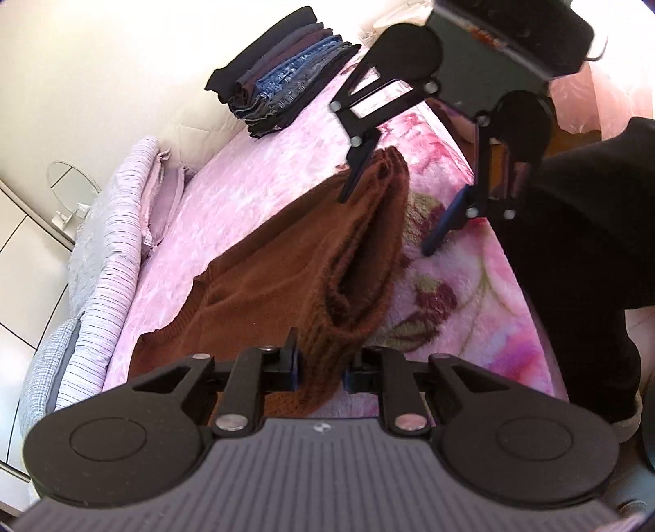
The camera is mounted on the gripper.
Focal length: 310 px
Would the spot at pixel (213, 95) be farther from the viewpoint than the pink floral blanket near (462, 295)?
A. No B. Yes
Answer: B
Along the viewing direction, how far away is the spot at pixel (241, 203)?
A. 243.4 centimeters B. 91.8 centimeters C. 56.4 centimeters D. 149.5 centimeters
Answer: C
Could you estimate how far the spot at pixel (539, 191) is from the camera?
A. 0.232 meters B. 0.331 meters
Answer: A
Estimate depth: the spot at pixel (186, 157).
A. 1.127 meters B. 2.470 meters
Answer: A
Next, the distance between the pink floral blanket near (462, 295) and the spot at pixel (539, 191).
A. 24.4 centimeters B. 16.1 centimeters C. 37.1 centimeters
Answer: B
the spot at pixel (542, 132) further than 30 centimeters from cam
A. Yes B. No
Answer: B
